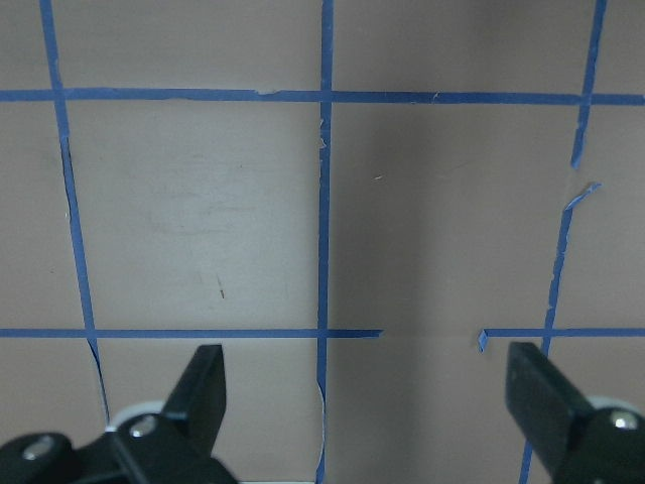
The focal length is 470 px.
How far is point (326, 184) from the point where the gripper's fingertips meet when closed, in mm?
302

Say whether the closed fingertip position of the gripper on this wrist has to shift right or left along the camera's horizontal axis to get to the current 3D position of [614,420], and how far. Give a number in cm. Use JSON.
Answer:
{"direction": "right", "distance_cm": 4.8}

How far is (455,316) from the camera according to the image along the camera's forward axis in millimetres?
491

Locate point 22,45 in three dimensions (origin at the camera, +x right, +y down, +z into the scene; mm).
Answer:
(-266, -168, 404)

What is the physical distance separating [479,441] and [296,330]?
0.821ft

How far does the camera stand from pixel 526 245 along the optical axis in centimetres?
47.1

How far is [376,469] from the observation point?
0.544 meters

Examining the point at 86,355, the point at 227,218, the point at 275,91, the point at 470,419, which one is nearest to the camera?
the point at 275,91

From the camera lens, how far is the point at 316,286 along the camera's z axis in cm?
47.7

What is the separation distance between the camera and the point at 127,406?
511 mm

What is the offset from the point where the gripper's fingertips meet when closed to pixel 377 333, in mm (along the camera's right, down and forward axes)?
(37, 59, 335)

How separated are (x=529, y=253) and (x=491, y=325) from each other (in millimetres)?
85

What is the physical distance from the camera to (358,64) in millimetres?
417

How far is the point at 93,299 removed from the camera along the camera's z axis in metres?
0.473

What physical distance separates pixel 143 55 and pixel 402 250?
0.970 feet

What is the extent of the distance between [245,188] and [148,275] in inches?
5.22

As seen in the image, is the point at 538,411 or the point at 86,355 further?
the point at 86,355

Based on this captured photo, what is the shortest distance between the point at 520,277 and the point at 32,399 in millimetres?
533

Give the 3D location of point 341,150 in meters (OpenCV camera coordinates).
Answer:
(0.010, -0.083, 0.438)

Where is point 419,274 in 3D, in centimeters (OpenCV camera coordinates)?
(9.0, 3.5, 47.7)

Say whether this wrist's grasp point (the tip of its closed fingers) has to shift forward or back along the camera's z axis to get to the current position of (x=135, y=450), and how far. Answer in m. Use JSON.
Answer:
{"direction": "back", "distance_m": 0.069}

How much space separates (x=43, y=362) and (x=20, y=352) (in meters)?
0.025

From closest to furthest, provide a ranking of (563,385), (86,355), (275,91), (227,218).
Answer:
(563,385) < (275,91) < (227,218) < (86,355)

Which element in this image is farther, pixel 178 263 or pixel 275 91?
pixel 178 263

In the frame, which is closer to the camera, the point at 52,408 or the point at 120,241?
the point at 120,241

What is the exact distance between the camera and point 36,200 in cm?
44.2

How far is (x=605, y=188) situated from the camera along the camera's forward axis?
45.6cm
